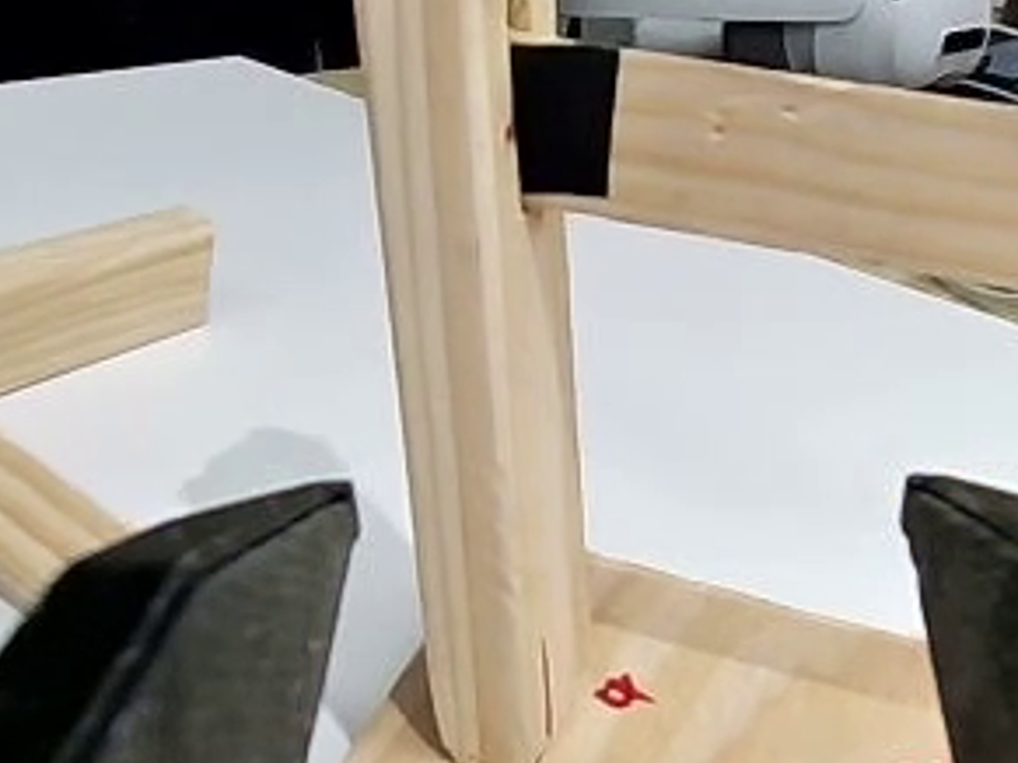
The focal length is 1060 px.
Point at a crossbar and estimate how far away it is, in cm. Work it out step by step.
Position in the image: (946, 183)
Endpoints: (930, 276), (960, 100)
Apparent span = √((960 - 930)² + (276 - 100)²) = 179 px
Physical span ≈ 2.4 cm
Distance = focal length · physical span / apparent span = 1060 · 2.4 / 179 = 14.2 cm
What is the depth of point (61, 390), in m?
0.316
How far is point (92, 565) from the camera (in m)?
0.074
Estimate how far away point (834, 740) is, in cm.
19.4
